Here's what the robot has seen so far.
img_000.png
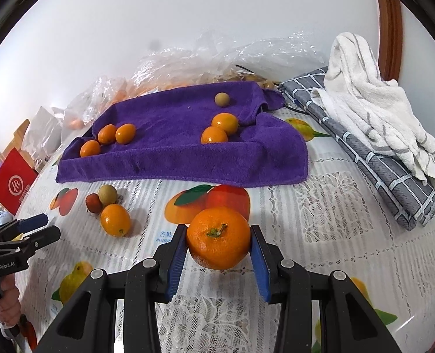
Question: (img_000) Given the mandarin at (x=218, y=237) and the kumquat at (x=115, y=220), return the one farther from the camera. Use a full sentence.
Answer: As for the mandarin at (x=218, y=237) and the kumquat at (x=115, y=220), the farther away is the kumquat.

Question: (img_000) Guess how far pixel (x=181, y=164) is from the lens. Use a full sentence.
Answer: Relative to the camera, pixel (x=181, y=164) sits at a depth of 18.7 cm.

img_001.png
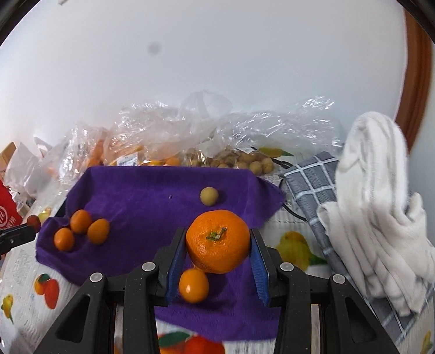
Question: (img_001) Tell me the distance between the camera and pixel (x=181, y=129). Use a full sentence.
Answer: Seen from the camera, pixel (x=181, y=129) lies at a depth of 30.7 cm.

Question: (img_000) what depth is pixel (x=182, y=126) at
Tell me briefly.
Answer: Pixel (x=182, y=126) has a depth from the camera of 27.5 cm.

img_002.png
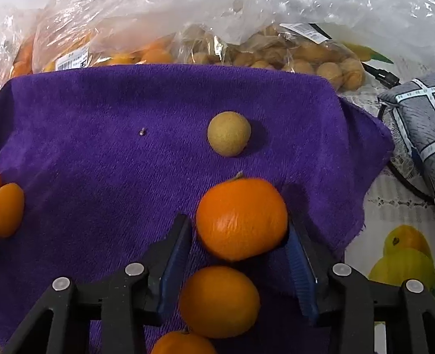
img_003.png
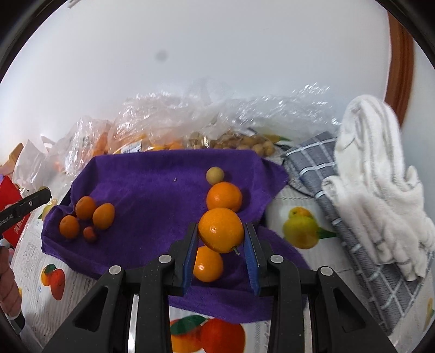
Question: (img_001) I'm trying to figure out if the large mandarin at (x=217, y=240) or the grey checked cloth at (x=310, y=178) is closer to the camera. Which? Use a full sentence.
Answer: Comparing how far the large mandarin at (x=217, y=240) and the grey checked cloth at (x=310, y=178) are from the camera, the nearer is the large mandarin.

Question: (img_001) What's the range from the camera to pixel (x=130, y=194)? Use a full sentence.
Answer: The distance between the camera and pixel (x=130, y=194) comes out to 28.9 cm.

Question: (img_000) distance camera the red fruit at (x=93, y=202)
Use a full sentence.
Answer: From where the picture was taken, the red fruit at (x=93, y=202) is about 17.4 cm away.

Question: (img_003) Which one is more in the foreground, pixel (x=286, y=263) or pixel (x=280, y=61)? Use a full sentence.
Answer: Between pixel (x=286, y=263) and pixel (x=280, y=61), the one more in the foreground is pixel (x=286, y=263).

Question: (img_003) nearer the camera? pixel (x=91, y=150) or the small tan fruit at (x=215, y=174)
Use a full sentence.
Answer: Comparing how far pixel (x=91, y=150) and the small tan fruit at (x=215, y=174) are from the camera, the nearer is the small tan fruit at (x=215, y=174).

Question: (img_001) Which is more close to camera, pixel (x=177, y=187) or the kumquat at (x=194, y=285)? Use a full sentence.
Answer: Comparing how far pixel (x=177, y=187) and the kumquat at (x=194, y=285) are from the camera, the nearer is the kumquat at (x=194, y=285).

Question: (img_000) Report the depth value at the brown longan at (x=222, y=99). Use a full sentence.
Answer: The distance from the camera to the brown longan at (x=222, y=99) is 29.1 cm.

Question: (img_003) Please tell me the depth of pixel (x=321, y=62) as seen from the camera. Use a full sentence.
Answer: Relative to the camera, pixel (x=321, y=62) sits at a depth of 23.6 cm.

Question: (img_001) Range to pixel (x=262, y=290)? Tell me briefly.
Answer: Pixel (x=262, y=290) is at a depth of 6.9 cm.

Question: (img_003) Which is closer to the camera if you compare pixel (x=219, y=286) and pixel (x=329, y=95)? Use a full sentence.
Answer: Weighing pixel (x=219, y=286) against pixel (x=329, y=95) for camera distance, the nearer is pixel (x=219, y=286).

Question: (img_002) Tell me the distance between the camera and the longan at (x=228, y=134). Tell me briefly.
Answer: The longan at (x=228, y=134) sits 14.5 cm from the camera.

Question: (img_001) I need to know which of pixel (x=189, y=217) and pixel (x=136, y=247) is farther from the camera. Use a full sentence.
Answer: As for pixel (x=189, y=217) and pixel (x=136, y=247), the farther away is pixel (x=189, y=217).

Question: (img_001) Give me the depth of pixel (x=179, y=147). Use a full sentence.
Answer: From where the picture was taken, pixel (x=179, y=147) is about 30.9 cm away.

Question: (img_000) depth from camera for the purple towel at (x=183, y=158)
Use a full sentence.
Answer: The camera sees the purple towel at (x=183, y=158) at a depth of 18.2 cm.

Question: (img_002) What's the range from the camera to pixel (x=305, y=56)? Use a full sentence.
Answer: The distance between the camera and pixel (x=305, y=56) comes out to 17.1 cm.

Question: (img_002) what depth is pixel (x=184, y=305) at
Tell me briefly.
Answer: The distance between the lens and pixel (x=184, y=305) is 9.7 cm.

